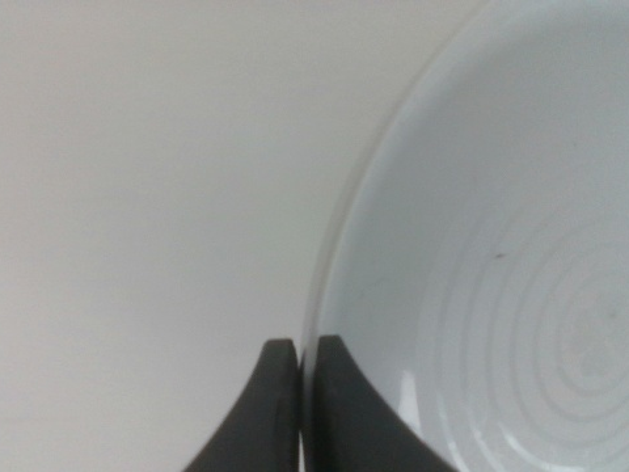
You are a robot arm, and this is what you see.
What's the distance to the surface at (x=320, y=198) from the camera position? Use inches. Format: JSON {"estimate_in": 8.3}
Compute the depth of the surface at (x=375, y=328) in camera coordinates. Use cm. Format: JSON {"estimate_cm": 12.4}
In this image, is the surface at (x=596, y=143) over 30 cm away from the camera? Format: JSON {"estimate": false}
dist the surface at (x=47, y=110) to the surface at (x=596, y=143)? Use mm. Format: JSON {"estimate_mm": 161}
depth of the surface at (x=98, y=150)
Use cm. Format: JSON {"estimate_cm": 19.5}
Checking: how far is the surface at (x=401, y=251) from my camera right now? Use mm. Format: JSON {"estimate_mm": 123}
